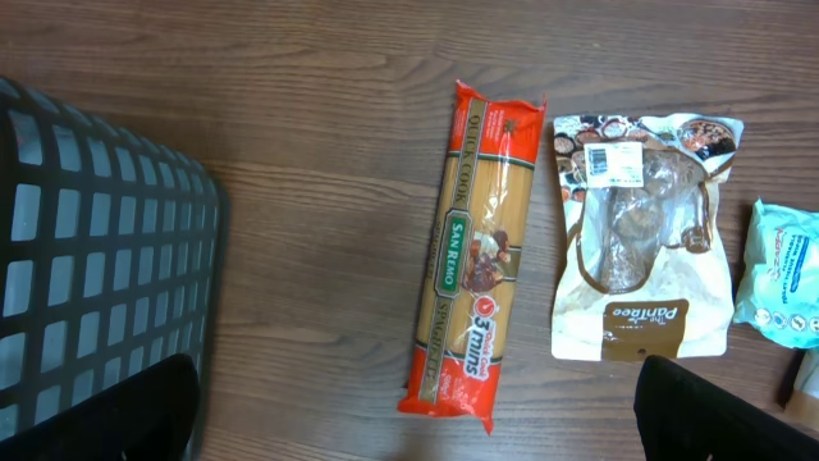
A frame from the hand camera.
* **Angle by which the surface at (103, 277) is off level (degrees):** 84
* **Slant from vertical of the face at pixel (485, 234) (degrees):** 85
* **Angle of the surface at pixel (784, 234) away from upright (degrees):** 79
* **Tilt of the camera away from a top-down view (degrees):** 6
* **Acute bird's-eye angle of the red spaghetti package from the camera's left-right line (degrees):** 80
